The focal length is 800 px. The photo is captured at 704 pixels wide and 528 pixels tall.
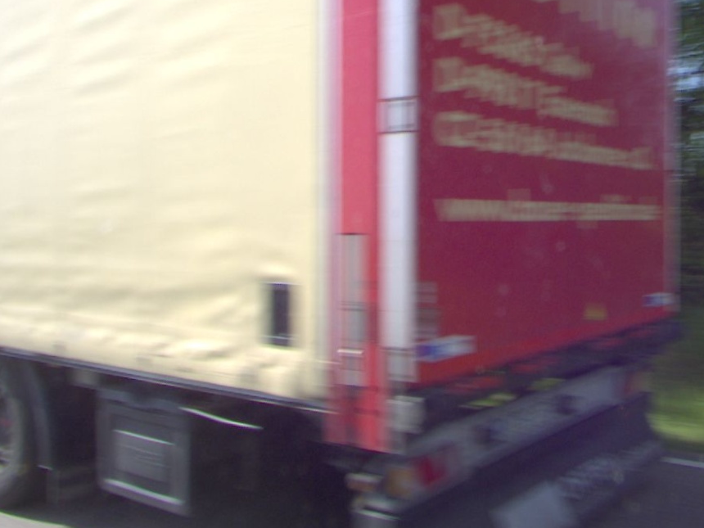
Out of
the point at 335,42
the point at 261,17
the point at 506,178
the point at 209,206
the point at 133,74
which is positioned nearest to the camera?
the point at 506,178

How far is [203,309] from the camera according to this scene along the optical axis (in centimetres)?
343

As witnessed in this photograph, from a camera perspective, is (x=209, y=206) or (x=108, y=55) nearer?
(x=209, y=206)

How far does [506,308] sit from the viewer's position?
2.54 m

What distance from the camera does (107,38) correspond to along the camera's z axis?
12.5ft

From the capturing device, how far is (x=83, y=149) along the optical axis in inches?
157

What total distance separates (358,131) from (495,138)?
720 mm

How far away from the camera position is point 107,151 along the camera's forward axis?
385 cm

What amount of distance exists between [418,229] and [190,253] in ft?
3.96

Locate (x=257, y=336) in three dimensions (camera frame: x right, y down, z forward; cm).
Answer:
(-35, 26, 317)

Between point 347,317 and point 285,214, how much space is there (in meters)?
0.46

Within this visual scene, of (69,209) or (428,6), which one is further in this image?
(69,209)

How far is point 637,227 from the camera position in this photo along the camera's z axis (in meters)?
3.41

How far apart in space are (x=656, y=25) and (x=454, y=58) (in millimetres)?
1542

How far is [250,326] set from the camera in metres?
3.22

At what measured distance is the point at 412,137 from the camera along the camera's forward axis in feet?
8.60

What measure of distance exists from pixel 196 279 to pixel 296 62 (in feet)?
3.25

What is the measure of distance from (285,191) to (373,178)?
1.43 feet

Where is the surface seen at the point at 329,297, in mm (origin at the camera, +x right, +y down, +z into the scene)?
(-71, 116, 2957)

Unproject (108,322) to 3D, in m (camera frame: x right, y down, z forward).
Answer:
(-1.08, 0.25, 3.87)

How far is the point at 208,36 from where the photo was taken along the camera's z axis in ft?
11.0

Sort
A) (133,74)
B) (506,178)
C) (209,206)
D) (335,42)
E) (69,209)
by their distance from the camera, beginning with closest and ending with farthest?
1. (506,178)
2. (335,42)
3. (209,206)
4. (133,74)
5. (69,209)

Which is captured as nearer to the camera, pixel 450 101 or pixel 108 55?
pixel 450 101
